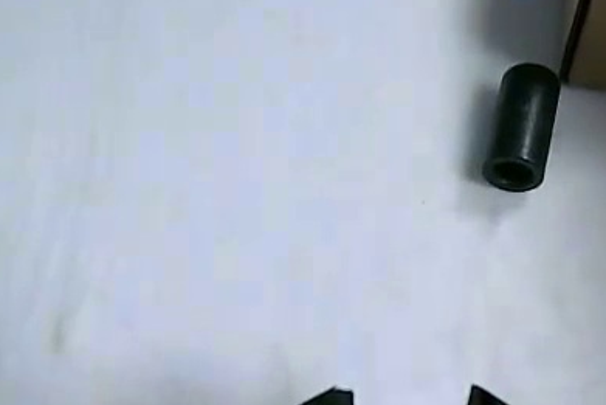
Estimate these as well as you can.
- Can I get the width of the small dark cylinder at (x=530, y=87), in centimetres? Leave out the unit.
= 1.6
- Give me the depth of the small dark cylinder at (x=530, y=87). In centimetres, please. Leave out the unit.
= 20.3
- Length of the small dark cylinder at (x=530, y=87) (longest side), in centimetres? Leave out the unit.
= 3.7
